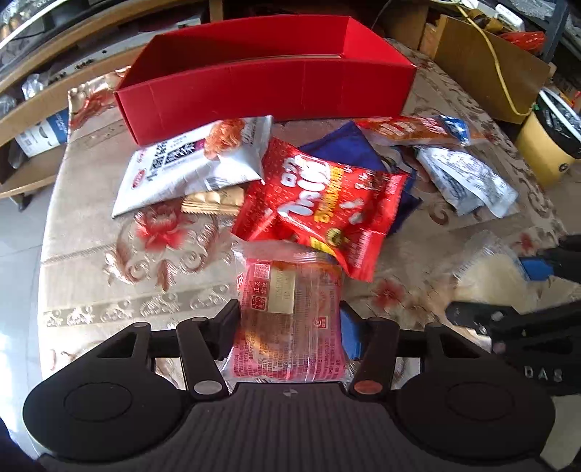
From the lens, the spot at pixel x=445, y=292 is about 164mm away.
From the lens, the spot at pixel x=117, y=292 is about 164mm away.
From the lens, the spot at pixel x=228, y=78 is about 193mm away.
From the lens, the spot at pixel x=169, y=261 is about 177mm away.
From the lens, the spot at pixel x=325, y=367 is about 125mm away.
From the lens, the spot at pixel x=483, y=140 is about 201mm away.
